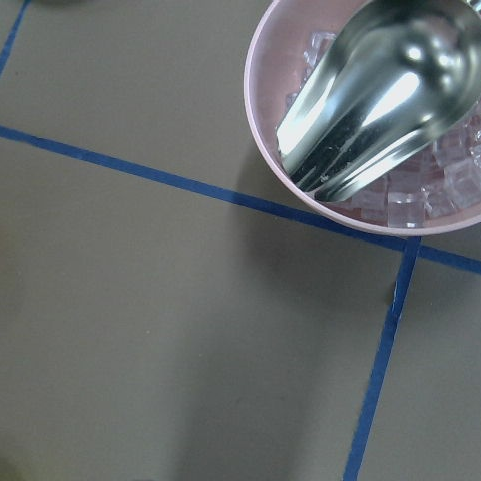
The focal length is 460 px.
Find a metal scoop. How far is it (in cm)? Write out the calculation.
Location: (406, 69)
Edges: (333, 41), (441, 135)
Size in the image = √((441 − 333)² + (135 − 41)²) = 143 px
Physical size ≈ 9.4 cm
Distance from the camera = focal length × physical size ÷ size in the image = 460 × 9.4 ÷ 143 = 30.2 cm
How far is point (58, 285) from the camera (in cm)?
39.0
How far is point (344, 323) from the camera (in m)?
0.360
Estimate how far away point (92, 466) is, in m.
0.360
